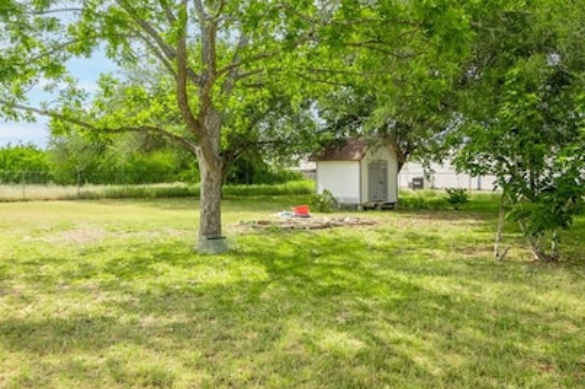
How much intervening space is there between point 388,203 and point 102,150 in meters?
14.8

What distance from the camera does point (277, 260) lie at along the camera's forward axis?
24.9ft

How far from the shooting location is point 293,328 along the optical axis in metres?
4.33

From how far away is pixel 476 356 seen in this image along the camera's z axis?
3728 millimetres

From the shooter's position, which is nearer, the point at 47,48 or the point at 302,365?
the point at 302,365

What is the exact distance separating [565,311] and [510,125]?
3222 mm

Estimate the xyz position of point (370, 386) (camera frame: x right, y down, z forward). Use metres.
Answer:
(0.51, 1.26, 3.18)

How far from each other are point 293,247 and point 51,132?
4.87 meters

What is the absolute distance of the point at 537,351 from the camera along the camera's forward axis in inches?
152

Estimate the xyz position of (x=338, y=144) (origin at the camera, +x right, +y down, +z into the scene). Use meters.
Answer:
(1.79, -1.95, 18.54)

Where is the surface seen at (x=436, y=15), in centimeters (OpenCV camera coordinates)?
(165, -206, 548)

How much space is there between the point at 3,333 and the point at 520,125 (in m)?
7.09

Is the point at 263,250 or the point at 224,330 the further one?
the point at 263,250

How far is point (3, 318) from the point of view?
4.60 metres

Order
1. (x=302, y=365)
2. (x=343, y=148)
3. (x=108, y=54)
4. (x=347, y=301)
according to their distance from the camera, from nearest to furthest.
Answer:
(x=302, y=365) → (x=347, y=301) → (x=108, y=54) → (x=343, y=148)

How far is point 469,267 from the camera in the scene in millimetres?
7089

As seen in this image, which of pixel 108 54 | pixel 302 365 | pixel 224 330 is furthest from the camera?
pixel 108 54

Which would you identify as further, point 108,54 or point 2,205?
point 2,205

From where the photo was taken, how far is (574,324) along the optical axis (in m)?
4.58

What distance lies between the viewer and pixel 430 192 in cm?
2507

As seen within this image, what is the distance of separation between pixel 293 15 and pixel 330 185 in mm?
12428

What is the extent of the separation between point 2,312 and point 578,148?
7600 millimetres

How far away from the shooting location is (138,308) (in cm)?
497
